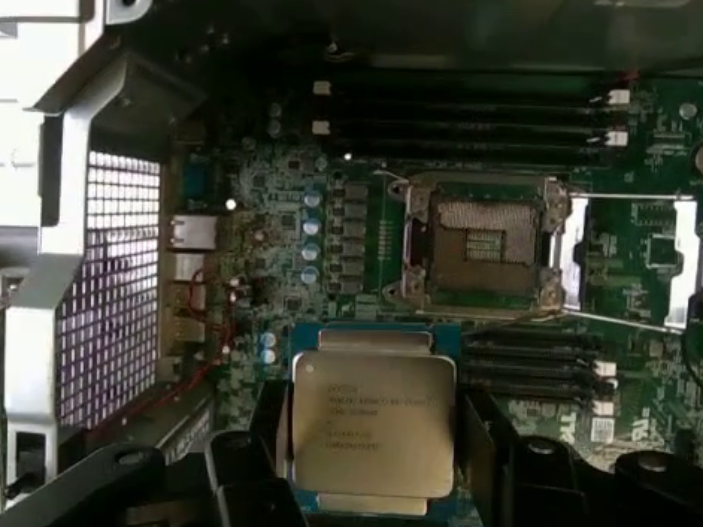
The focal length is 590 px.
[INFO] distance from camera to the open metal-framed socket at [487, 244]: 0.315 m
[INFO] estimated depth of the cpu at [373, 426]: 0.137 m
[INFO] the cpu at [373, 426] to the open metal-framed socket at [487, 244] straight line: 0.196 m
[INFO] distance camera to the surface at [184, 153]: 0.312 m
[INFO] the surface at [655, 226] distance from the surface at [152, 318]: 0.264 m
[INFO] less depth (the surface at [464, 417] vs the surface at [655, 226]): the surface at [464, 417]
